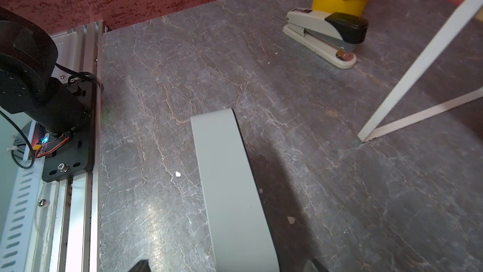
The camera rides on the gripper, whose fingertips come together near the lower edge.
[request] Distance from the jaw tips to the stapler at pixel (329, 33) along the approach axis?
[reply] 31.5cm
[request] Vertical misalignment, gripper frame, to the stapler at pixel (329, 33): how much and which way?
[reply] Up 12.5cm
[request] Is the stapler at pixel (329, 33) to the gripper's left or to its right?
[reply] Right
